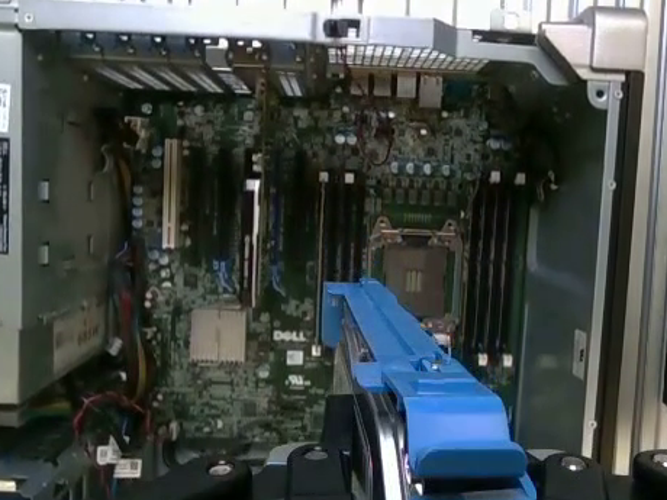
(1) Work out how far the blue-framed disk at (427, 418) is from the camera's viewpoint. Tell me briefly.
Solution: 4.5 inches or so.
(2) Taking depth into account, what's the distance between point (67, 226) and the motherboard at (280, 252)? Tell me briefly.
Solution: Approximately 6.4 inches.
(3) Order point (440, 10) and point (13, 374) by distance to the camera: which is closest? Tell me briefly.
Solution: Going with point (13, 374).
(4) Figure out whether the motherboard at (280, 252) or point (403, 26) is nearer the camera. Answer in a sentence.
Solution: It looks like point (403, 26) is nearer.
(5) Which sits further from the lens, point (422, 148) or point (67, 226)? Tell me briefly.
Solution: Looks like point (422, 148).
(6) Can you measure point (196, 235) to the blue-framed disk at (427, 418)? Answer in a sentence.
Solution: The distance is about 15.2 inches.
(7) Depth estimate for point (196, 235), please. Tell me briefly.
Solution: Somewhere near 18.7 inches.
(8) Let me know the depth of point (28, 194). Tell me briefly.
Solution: 13.1 inches from the camera.
